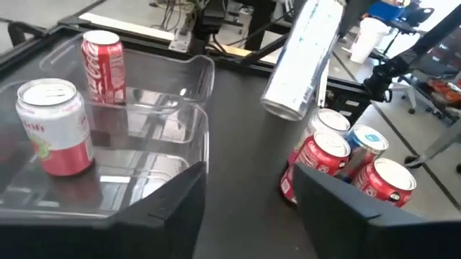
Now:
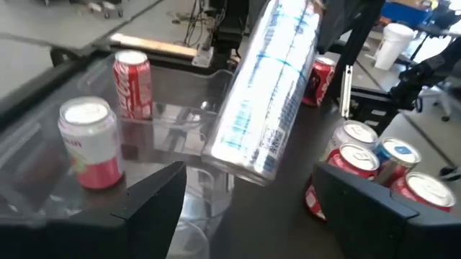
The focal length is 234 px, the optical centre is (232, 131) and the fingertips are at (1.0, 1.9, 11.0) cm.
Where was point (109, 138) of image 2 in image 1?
[76, 122]
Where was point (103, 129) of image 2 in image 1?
[69, 112]
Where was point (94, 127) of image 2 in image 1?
[59, 110]
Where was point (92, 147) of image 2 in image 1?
[57, 132]
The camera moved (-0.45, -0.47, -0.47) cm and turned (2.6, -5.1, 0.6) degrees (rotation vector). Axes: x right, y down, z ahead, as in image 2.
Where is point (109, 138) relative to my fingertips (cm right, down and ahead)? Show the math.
Match in image 1: (76, 122)
Lens distortion: small
Without the rotation = (76, 122) rotated by (-2.6, 5.1, -0.6) degrees = (105, 134)
Shift in x = 105 - 109 = -4 px, too small to triangulate
Estimated depth ≈ 30.8 cm
Right of the camera ≈ -16.4 cm
Down from the camera ≈ 0.9 cm
From the fingertips = (right, down, depth) - fingertips = (-16.4, 0.9, 30.8) - (1.0, 1.9, 11.0) = (-17.4, -1.0, 19.8) cm
Would closing now pinch that exact spot? no
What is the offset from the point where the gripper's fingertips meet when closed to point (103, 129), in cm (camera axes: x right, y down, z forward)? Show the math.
Match in image 1: (69, 112)
Lens distortion: small
Without the rotation = (69, 112) rotated by (-2.6, 5.1, -0.6) degrees = (98, 125)
Shift in x = 98 - 103 = -5 px, too small to triangulate
Estimated depth ≈ 29.7 cm
Right of the camera = (x - centre x) × depth / focal length = (103 - 232) × 29.7 / 234 = -16.4 cm
Down from the camera = (y - centre y) × depth / focal length = (129 - 131) × 29.7 / 234 = -0.3 cm
From the fingertips = (right, down, depth) - fingertips = (-16.4, -0.3, 29.7) - (1.0, 1.9, 11.0) = (-17.4, -2.2, 18.7) cm
Would closing now pinch that exact spot? no
